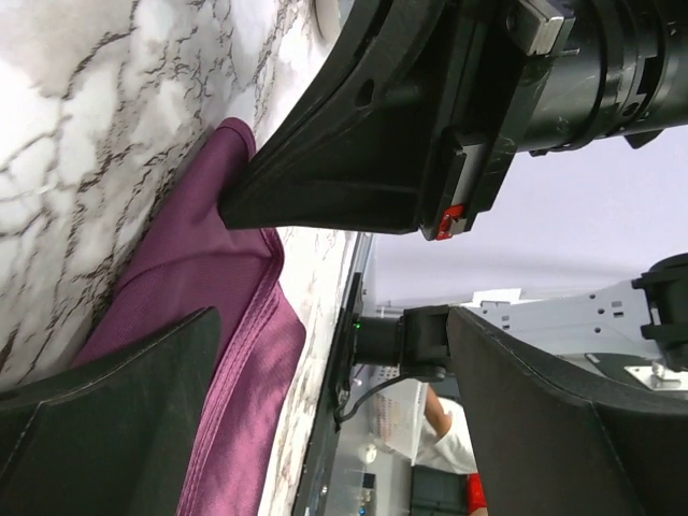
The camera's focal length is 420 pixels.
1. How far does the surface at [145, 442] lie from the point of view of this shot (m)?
0.097m
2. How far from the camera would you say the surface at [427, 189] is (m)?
0.161m
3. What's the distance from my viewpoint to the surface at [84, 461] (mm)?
75mm
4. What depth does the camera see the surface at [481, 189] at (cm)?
15.3cm
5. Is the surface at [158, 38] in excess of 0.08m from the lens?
yep
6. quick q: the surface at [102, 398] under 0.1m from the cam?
yep
